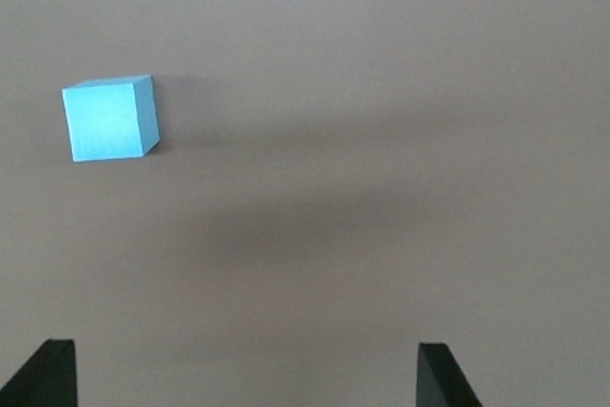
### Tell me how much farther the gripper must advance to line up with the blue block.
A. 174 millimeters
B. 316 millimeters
B.

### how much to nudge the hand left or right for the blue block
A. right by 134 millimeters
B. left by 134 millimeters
B.

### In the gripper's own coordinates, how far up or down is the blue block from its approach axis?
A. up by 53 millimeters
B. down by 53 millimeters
A.

